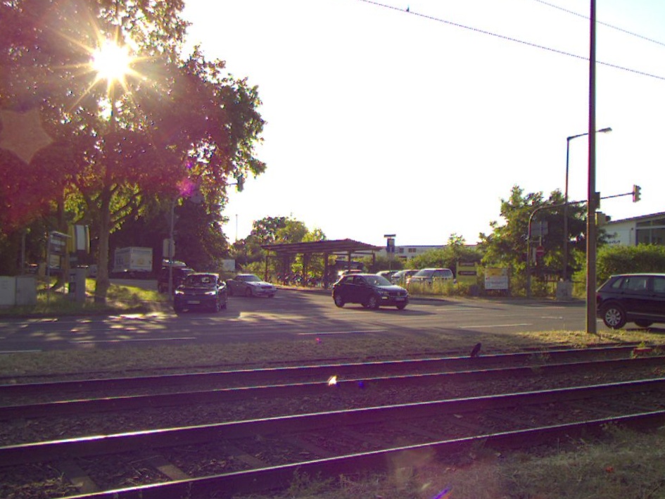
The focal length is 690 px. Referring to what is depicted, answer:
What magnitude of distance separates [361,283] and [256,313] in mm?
8375

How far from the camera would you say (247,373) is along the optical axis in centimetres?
1034

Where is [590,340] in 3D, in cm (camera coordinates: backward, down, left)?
(-1633, 201, -581)

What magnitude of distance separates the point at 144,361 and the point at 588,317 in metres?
12.1

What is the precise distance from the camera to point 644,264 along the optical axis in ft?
176

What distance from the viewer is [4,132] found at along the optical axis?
28.7 metres

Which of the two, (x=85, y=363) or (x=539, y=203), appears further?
(x=539, y=203)

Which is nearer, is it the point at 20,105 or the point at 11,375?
the point at 11,375

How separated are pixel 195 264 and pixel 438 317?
57.4m

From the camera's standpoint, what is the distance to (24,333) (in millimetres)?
15690

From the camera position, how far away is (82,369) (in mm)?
9631

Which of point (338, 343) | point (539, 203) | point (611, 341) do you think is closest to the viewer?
point (338, 343)

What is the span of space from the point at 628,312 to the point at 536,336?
7278 millimetres

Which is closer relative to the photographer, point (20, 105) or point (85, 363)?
point (85, 363)

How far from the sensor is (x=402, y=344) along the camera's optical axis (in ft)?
44.4

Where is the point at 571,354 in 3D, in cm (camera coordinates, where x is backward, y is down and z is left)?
(-1418, 200, -469)

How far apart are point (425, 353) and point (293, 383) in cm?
398

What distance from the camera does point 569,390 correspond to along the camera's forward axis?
936 centimetres

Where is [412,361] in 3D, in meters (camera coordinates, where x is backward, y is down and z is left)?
(-12.18, 1.87, -1.36)

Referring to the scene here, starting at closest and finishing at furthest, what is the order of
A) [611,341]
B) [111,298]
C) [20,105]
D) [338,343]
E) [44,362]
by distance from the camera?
1. [44,362]
2. [338,343]
3. [611,341]
4. [20,105]
5. [111,298]

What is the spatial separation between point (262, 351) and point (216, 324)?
8177mm

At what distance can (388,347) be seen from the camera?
43.2 feet

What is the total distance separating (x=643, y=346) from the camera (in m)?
15.6
